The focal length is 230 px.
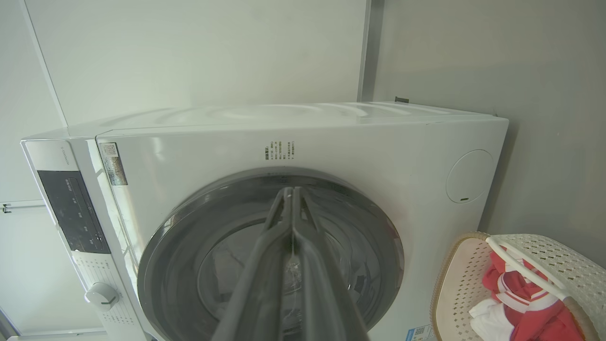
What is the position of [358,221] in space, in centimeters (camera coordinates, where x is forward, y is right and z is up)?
(42.9, 10.3, -6.1)

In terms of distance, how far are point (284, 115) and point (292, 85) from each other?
18.17 inches

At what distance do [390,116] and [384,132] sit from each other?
0.286ft

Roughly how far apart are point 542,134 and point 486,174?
0.110 metres

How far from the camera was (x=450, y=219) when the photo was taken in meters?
0.484

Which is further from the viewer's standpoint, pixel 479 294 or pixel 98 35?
pixel 98 35

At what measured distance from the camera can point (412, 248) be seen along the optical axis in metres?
0.501

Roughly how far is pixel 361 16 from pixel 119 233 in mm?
1003

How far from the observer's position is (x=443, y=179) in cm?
44.8

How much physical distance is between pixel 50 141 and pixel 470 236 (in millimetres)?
723

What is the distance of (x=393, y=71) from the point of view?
86.6 centimetres

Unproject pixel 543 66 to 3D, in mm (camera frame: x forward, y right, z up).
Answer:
(387, 428, 216)

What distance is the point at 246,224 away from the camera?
421mm

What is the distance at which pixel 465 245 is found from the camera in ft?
1.331

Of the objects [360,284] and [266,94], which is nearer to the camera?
[360,284]

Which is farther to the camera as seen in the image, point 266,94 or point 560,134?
point 266,94

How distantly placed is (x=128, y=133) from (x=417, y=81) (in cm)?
78.8

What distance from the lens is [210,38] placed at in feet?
2.611

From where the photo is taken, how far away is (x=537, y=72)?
1.311ft

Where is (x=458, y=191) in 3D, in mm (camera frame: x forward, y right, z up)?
(461, 313, -6)

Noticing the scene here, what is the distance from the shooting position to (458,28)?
1.862 ft
